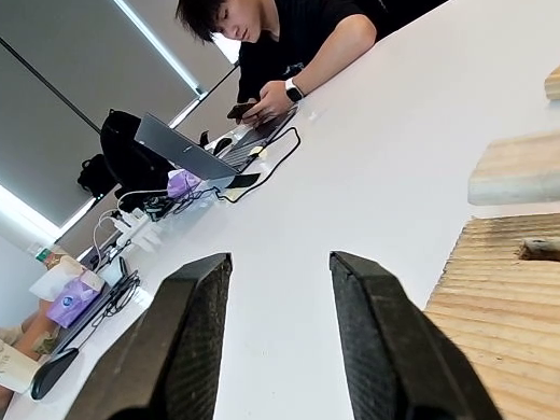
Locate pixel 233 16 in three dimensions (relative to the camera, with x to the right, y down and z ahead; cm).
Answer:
(-13.0, -52.8, 95.1)

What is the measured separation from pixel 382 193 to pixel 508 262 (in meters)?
0.17

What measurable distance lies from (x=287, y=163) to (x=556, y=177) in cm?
45.6

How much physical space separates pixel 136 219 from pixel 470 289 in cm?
127.8

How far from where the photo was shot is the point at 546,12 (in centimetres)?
36.7

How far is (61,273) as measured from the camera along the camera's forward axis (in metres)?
0.79

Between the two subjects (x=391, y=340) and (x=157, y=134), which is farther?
(x=157, y=134)

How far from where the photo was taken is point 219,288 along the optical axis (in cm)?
8.4

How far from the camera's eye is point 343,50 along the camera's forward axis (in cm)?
80.6

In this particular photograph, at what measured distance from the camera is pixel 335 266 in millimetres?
96

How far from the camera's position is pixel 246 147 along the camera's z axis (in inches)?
37.16

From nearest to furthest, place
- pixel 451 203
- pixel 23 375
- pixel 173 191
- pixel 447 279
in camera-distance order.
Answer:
pixel 447 279 → pixel 451 203 → pixel 23 375 → pixel 173 191

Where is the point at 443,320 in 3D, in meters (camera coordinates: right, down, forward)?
(0.076, 0.052, 0.151)

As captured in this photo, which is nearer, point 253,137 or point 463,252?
point 463,252

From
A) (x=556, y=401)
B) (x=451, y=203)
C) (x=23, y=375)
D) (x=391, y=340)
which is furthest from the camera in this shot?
(x=23, y=375)

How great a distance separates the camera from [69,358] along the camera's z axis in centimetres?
58.8

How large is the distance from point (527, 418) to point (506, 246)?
0.08 metres

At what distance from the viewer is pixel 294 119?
0.82 meters

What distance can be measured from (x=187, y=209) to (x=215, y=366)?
87.0 centimetres

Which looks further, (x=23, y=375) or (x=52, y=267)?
(x=52, y=267)

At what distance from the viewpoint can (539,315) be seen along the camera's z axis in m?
0.13

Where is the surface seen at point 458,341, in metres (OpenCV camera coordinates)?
(0.077, 0.057, 0.139)
